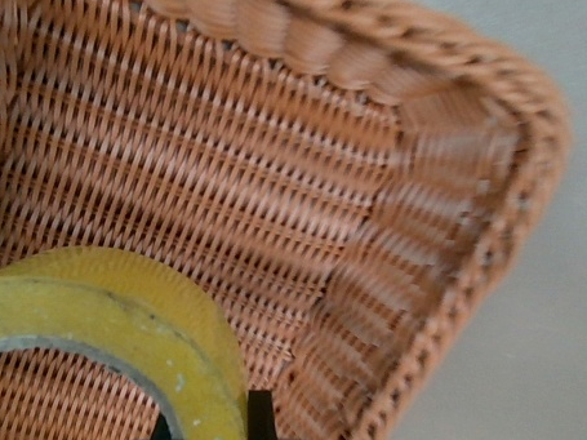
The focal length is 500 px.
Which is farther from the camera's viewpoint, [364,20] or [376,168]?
[376,168]

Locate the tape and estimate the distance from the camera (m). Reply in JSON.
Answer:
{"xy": [151, 325], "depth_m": 0.114}

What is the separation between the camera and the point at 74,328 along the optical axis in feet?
0.36

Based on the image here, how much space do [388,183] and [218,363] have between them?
0.424ft

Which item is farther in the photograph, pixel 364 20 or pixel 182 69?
pixel 182 69

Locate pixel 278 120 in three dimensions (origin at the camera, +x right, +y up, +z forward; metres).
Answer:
(-0.007, 0.043, 0.221)

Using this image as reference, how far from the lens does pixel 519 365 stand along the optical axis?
27.8 centimetres

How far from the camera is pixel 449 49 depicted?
0.17 metres

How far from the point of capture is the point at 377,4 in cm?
16.1

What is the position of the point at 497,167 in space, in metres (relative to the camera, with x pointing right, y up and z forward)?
(0.073, 0.019, 0.188)

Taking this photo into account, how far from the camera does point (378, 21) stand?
168mm

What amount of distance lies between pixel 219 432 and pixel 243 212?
0.13 metres

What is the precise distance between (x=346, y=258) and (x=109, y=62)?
0.452ft

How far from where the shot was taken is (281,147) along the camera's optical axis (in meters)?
0.23

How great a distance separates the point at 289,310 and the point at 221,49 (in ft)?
0.41

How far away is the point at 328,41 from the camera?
18.3 centimetres

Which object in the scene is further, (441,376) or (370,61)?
(441,376)

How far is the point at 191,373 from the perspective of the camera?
0.383 feet
